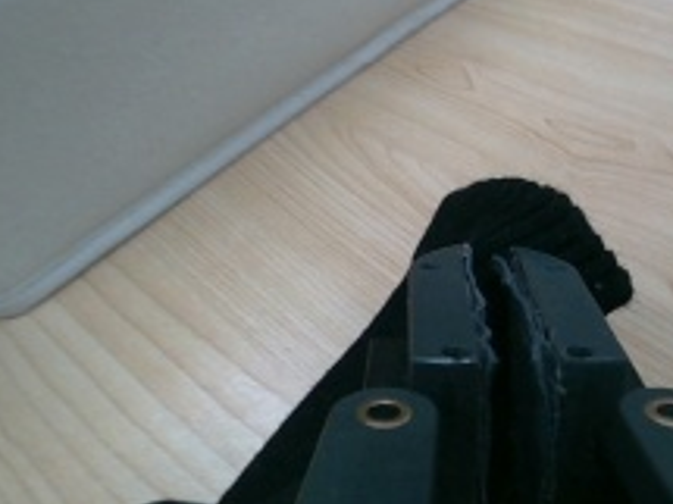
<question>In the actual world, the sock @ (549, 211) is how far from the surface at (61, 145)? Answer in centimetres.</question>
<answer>15.4 cm</answer>
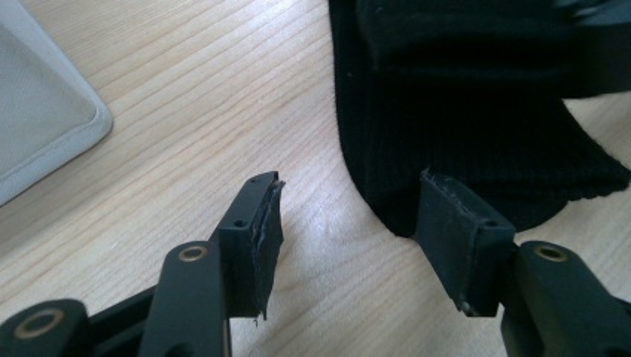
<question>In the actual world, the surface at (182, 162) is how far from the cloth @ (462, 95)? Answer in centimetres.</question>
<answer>11.0 cm</answer>
